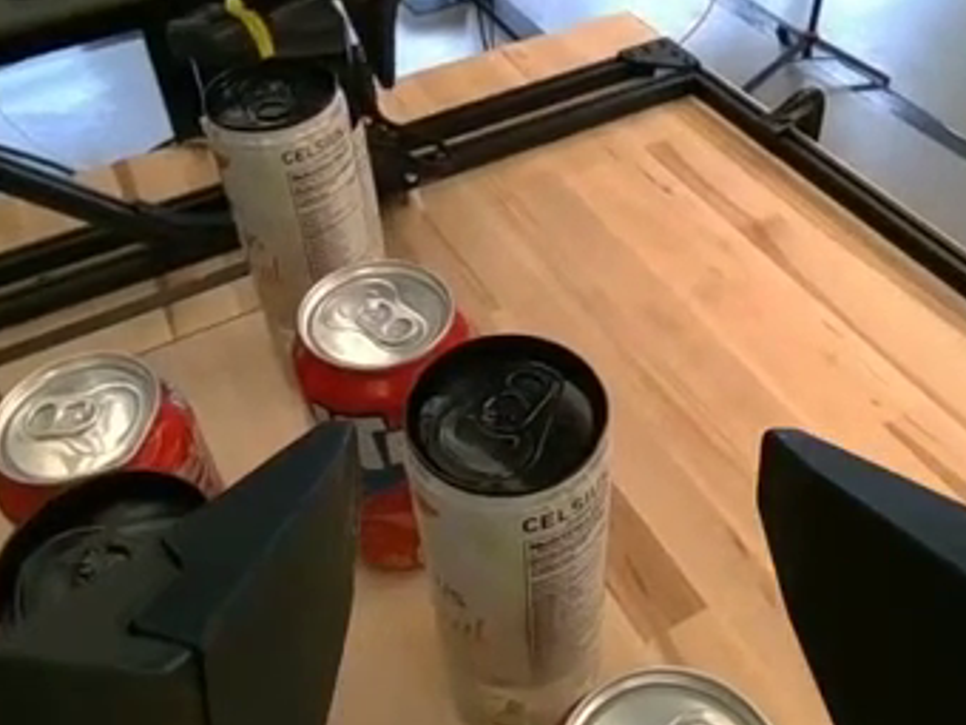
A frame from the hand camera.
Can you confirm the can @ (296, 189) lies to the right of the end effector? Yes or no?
No
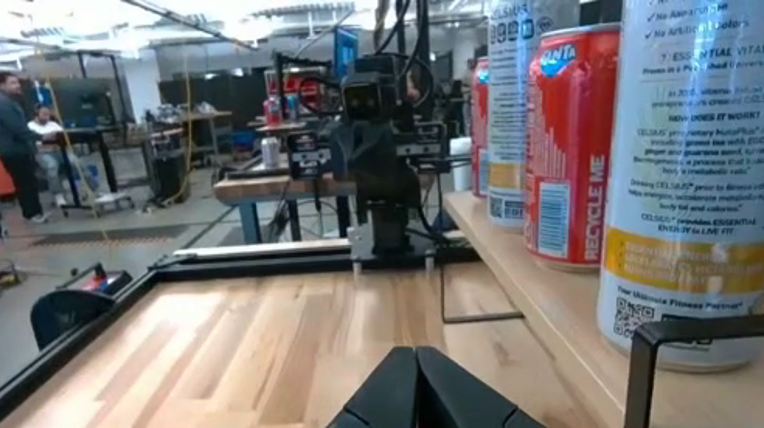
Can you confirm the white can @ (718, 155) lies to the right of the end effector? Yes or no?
Yes
